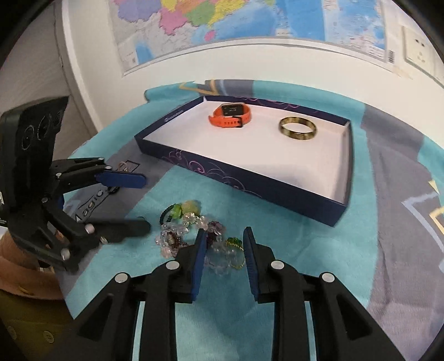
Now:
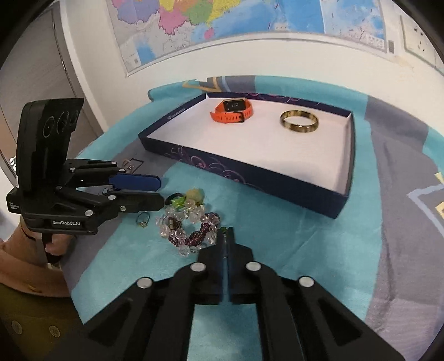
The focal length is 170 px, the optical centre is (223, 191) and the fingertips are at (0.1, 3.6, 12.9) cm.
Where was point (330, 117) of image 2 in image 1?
[328, 125]
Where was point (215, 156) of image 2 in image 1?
[214, 162]
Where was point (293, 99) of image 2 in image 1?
[292, 105]
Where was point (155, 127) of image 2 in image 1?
[152, 129]
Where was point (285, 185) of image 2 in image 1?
[284, 193]
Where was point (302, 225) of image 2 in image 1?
[301, 232]
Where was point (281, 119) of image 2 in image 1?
[280, 126]
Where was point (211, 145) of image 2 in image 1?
[209, 150]
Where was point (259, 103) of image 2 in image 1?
[257, 108]
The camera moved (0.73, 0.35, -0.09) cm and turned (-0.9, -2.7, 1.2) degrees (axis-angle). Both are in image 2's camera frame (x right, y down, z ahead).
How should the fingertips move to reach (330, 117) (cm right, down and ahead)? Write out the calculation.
Same point in image 1: (328, 125)
Lens distortion: too large to triangulate
Depth ~ 21.1 cm
Right of the camera ~ 17.0 cm
Down from the camera ~ -11.7 cm
From the fingertips = (right, down, depth) - fingertips = (17.0, -11.7, 21.1) - (0.1, 3.6, 12.9) = (16.9, -15.3, 8.2) cm
Between the fingers? no
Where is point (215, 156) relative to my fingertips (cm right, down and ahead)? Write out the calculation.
Same point in image 1: (214, 162)
Lens distortion: small
Corrected for the turn = (214, 162) rotated by (0.9, 2.7, -1.2) degrees = (221, 159)
Disparity in x = 221 - 215 = 6 px, too small to triangulate
Depth ~ 16.3 cm
Right of the camera = (x - centre x) * depth / focal length = (215 - 223) * 16.3 / 170 = -0.8 cm
Down from the camera = (y - centre y) * depth / focal length = (156 - 191) * 16.3 / 170 = -3.4 cm
From the fingertips = (right, down, depth) - fingertips = (-0.8, -3.4, 16.3) - (0.1, 3.6, 12.9) = (-0.9, -7.0, 3.4) cm
Between the fingers? no
